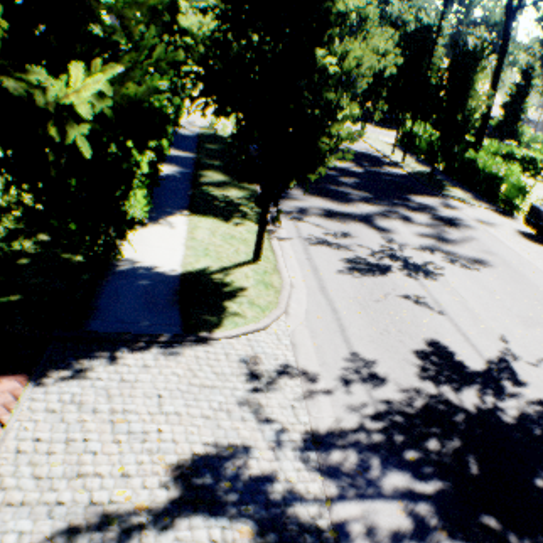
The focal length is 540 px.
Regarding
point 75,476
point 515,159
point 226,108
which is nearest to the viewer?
point 75,476

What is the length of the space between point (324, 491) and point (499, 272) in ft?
38.6

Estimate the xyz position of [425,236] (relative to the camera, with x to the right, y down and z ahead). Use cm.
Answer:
(509, -108, 1744)

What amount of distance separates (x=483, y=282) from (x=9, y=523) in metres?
12.4

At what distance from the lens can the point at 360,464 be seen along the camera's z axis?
6128 millimetres

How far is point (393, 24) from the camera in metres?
55.4

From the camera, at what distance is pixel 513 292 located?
1375 centimetres

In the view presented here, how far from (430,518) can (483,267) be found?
1138 centimetres

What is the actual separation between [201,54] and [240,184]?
780 centimetres

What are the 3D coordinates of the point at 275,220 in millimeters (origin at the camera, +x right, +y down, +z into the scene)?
(159, -907, 10750)

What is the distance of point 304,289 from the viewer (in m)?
11.3

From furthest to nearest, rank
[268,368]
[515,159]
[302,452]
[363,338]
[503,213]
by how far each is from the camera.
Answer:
[515,159]
[503,213]
[363,338]
[268,368]
[302,452]

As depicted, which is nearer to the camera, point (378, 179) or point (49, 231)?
point (49, 231)

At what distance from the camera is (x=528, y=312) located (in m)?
12.5

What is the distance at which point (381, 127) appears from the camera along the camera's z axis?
54.4 meters

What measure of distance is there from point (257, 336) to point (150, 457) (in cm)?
338

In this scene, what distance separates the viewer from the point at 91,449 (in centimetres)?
580

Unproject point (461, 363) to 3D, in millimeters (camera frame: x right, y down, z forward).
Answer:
(3433, 1652, 9208)

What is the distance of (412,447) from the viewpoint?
21.6 feet

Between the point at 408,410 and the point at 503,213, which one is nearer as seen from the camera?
the point at 408,410

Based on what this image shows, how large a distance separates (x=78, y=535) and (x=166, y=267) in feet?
21.0

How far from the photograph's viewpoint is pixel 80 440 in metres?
5.90
